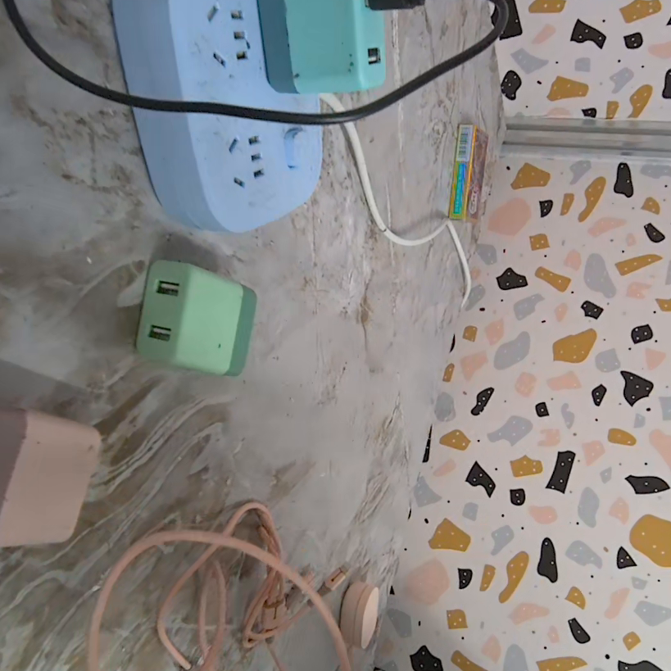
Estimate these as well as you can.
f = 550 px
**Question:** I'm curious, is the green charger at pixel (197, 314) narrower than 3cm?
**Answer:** No

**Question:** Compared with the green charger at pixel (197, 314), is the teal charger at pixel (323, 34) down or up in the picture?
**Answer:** Up

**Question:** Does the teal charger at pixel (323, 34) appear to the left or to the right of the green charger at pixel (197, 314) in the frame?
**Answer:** Right

